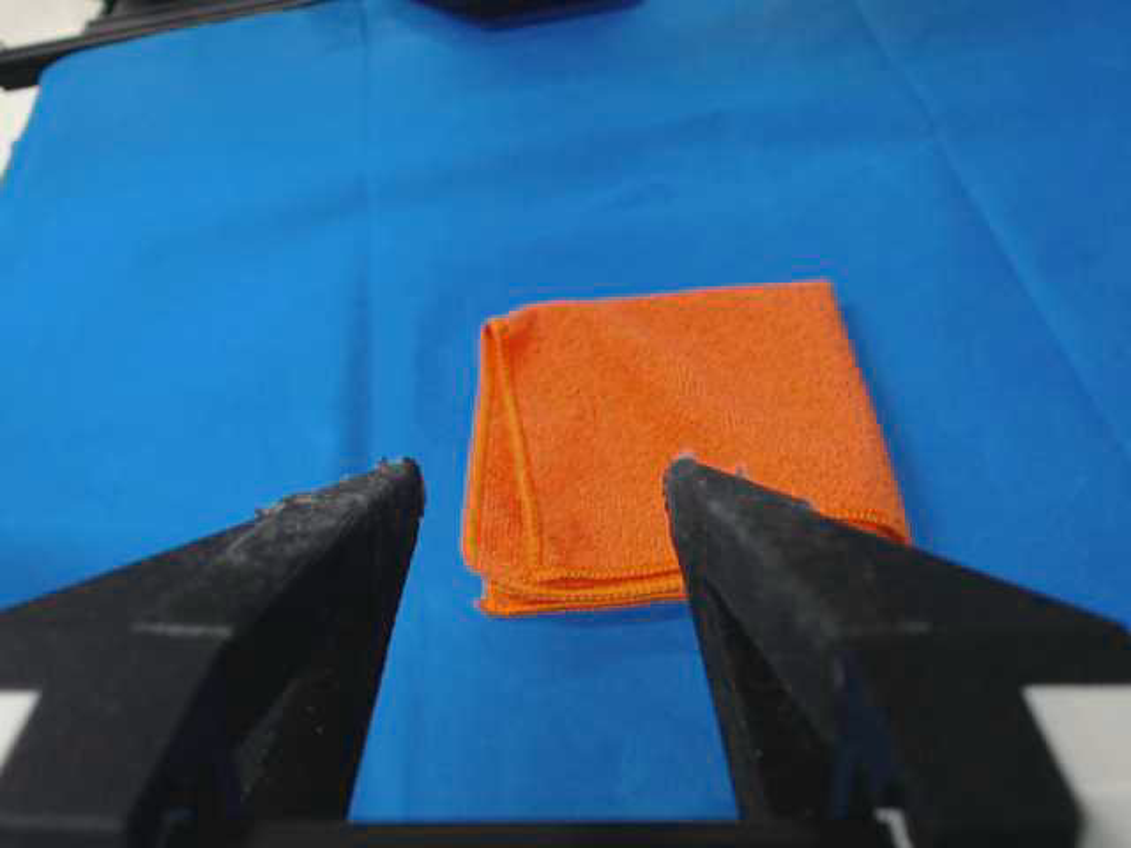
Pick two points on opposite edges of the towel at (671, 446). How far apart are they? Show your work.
Physical size: about 14.8 cm
Edges: (469, 464), (879, 429)
Apparent size = sqrt((879 - 469)^2 + (464 - 429)^2) = 411 px
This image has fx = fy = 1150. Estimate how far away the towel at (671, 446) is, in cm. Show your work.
Distance from the camera = focal length * physical size / apparent size = 1150 * 14.8 / 411 = 41.4 cm
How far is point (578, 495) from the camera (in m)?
0.405
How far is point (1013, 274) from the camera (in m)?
0.471
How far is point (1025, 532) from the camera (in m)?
0.382
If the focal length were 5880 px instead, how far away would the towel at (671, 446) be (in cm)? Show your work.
Distance from the camera = focal length * physical size / apparent size = 5880 * 14.8 / 411 = 211.7 cm
